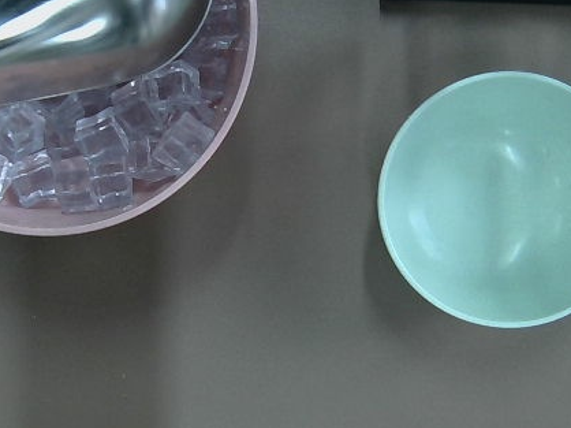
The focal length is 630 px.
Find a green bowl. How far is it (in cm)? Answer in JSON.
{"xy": [510, 186], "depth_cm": 38.3}
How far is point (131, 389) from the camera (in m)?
0.395
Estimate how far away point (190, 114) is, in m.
0.336
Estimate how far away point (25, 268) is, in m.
0.399
